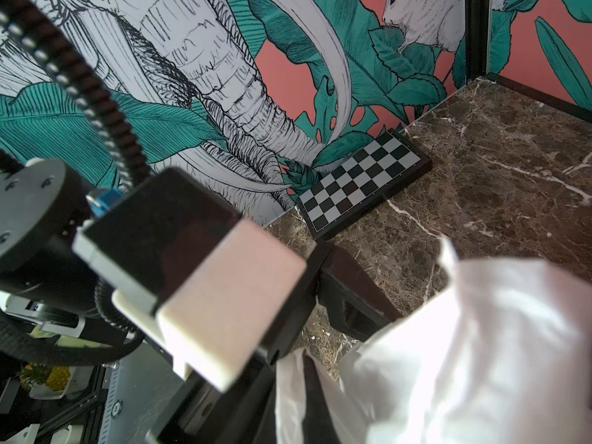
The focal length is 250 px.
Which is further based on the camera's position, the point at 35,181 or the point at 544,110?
the point at 544,110

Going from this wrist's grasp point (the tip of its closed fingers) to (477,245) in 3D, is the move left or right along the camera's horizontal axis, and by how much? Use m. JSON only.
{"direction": "right", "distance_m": 0.299}

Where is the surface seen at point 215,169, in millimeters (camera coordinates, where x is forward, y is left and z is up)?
(588, 192, 115)

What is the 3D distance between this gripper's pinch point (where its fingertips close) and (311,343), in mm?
404

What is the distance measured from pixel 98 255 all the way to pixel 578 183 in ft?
1.911

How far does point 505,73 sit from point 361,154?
0.344 meters

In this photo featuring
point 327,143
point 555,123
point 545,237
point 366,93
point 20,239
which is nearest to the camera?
point 20,239

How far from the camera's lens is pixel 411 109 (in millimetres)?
645

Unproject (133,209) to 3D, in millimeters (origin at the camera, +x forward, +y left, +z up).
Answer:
(60, 40, 3)

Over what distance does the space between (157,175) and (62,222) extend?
0.073 m

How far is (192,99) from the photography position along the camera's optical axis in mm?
479

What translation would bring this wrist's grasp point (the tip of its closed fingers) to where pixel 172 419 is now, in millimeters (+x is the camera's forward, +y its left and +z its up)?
(8, 51, -24)

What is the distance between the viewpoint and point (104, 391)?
68.7cm

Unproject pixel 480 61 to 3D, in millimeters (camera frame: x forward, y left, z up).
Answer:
(585, -422, 344)

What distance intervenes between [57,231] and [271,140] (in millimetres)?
515

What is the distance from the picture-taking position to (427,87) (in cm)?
62.0

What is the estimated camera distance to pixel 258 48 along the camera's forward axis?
18.03 inches

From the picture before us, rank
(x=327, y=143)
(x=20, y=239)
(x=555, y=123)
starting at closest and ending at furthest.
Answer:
(x=20, y=239) < (x=555, y=123) < (x=327, y=143)

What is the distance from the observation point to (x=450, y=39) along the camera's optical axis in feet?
1.844

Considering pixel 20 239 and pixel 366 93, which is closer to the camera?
pixel 20 239

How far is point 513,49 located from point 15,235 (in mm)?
764

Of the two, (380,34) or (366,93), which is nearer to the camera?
(380,34)

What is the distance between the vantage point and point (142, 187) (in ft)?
0.207

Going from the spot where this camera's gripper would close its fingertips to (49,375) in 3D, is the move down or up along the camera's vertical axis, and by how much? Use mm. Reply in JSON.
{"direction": "down", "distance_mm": 598}

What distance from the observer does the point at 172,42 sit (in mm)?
416

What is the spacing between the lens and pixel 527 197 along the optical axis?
1.349 ft

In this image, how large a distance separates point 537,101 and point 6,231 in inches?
28.39
